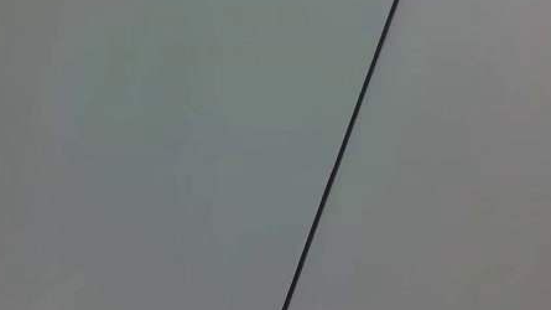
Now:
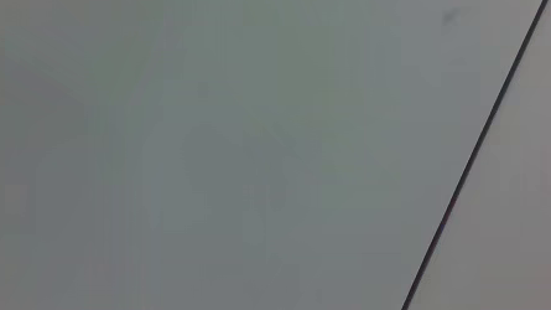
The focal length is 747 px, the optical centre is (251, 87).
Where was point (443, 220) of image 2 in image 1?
[337, 160]
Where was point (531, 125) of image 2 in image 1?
[412, 64]
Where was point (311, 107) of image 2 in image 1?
[203, 63]
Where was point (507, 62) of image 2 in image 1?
[386, 6]
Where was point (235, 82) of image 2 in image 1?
[126, 45]
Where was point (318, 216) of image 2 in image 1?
[218, 168]
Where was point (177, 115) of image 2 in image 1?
[70, 83]
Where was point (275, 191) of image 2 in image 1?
[174, 149]
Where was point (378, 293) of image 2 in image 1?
[280, 236]
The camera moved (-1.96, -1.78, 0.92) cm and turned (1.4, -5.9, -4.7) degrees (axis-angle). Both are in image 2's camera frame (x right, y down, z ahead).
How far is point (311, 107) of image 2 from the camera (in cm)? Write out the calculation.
In image 1: (203, 63)
Lens distortion: small
With the camera's turn undone = (203, 63) rotated by (-1.4, 5.9, 4.7) degrees = (281, 81)
Parallax in x = 281 - 311 = -30 px
Pixels from centre = 281 - 251 = 30 px
Depth = (focal length * move right - pixels from centre * move ahead) / parallax = (747 * (-1.96) - 30 * 0.92) / (-30) = (-1464.12 - 27.6) / (-30) = -1491.72 / (-30) = 49.7 cm
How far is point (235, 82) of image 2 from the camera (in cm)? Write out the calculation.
In image 1: (126, 45)
Lens distortion: small
With the camera's turn undone = (126, 45) rotated by (-1.4, 5.9, 4.7) degrees = (207, 57)
Parallax in x = 207 - 235 = -28 px
Pixels from centre = 207 - 251 = -44 px
Depth = (focal length * move right - pixels from centre * move ahead) / parallax = (747 * (-1.96) - (-44) * 0.92) / (-28) = (-1464.12 - (-40.48)) / (-28) = -1423.64 / (-28) = 50.8 cm
